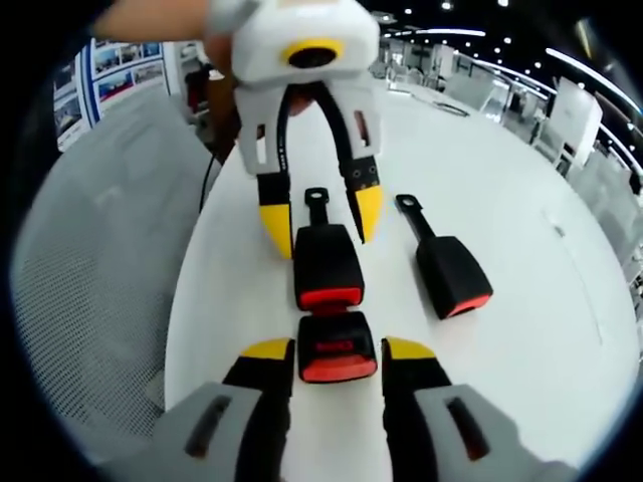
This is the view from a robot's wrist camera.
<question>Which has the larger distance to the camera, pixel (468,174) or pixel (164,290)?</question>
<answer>Pixel (468,174)</answer>
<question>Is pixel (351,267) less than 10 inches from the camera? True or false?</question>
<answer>True</answer>
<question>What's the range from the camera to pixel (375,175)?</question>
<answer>About 5.6 inches</answer>
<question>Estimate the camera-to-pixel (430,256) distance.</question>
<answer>About 6.6 inches</answer>
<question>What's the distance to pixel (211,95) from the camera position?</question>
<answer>About 30.7 inches</answer>
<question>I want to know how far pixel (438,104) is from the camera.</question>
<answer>About 27.3 inches</answer>
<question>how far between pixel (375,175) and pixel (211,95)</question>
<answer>About 46.0 inches</answer>
